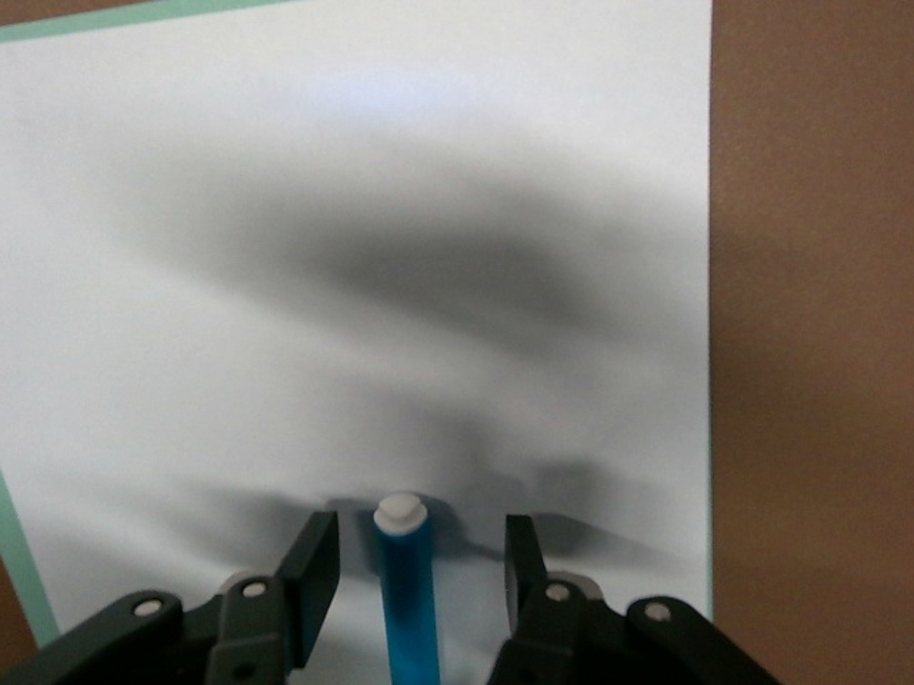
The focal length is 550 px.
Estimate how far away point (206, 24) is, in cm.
13.1
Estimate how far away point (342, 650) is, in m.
0.18
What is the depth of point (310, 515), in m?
0.17
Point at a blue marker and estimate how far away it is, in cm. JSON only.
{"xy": [402, 517], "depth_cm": 15.3}
